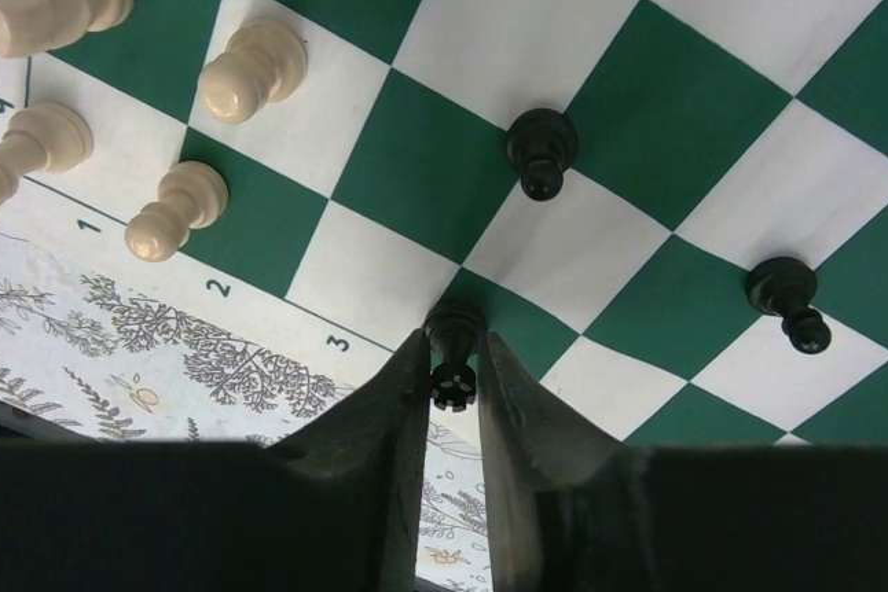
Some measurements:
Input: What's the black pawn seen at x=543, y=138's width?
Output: 15 mm
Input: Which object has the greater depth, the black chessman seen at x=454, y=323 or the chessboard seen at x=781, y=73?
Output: The black chessman
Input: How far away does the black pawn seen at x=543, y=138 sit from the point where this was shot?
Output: 125 mm
